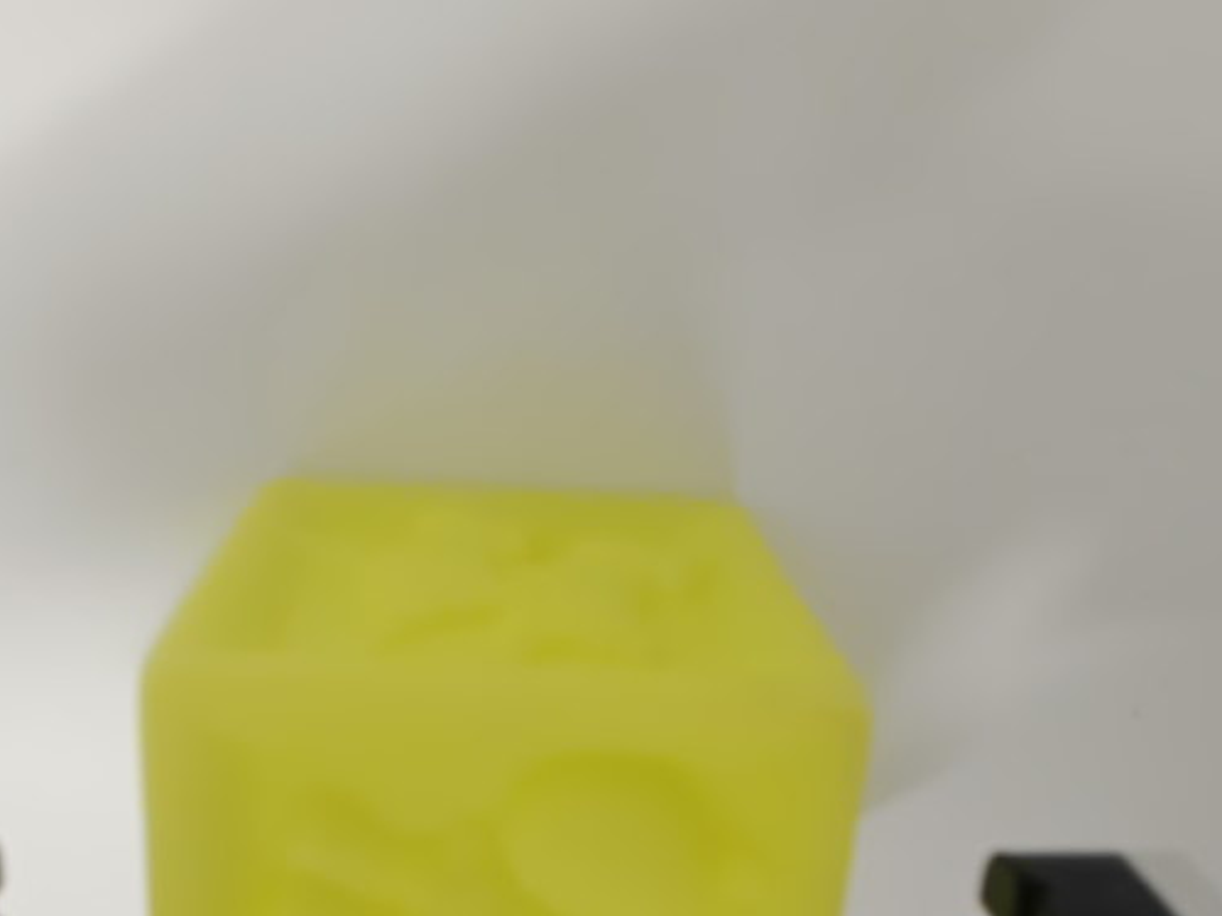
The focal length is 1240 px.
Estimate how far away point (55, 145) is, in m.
0.128
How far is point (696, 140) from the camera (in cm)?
12.8
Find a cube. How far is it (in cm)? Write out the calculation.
Position in the image: (508, 755)
Opposite edges: (148, 807), (855, 807)
Apparent size = 855 - 148 = 707 px
Physical size ≈ 5.4 cm
Depth = focal length × physical size / apparent size = 1240 × 5.4 / 707 = 9.5 cm
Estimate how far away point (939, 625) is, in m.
0.144
